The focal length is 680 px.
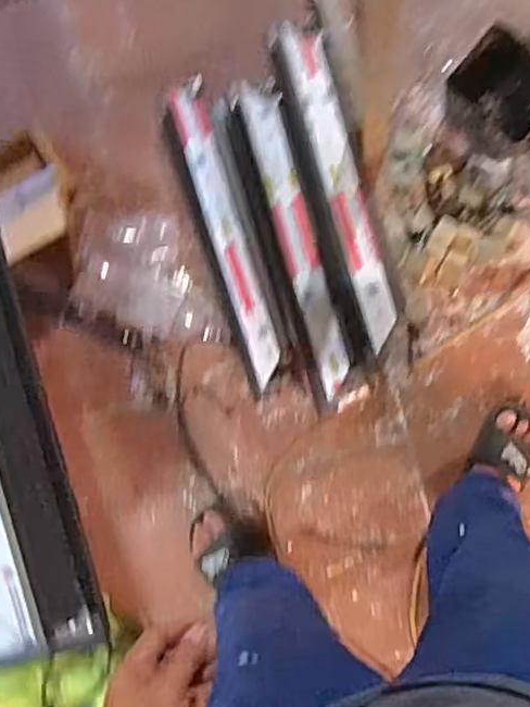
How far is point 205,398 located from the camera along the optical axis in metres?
1.308

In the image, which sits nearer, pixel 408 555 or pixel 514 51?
pixel 514 51

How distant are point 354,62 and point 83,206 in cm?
55.5

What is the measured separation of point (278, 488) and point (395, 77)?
78.8 cm

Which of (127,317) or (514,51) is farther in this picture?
(127,317)

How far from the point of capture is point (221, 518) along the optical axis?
126.7cm

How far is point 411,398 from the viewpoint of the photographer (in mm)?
1247

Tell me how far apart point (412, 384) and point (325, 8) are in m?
0.685

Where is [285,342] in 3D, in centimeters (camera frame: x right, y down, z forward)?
(3.9, -1.9, 118.8)

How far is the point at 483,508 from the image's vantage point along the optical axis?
1.043 metres

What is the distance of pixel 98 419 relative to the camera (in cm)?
135.2

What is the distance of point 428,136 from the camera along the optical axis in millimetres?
1236

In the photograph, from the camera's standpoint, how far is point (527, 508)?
1.226 meters

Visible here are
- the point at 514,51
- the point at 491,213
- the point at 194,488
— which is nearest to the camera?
the point at 514,51

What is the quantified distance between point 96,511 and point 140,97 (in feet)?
2.590

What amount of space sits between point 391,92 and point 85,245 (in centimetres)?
62.9

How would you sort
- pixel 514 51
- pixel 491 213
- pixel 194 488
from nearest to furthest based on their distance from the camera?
pixel 514 51
pixel 491 213
pixel 194 488

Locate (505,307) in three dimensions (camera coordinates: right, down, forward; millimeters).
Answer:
(447, -85, 1223)

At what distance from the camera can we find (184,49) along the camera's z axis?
4.398ft

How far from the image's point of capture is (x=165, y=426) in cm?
132.8

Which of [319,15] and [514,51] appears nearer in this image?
[514,51]

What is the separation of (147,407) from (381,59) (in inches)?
30.46

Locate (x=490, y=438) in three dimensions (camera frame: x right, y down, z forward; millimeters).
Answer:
(404, 153, 1177)
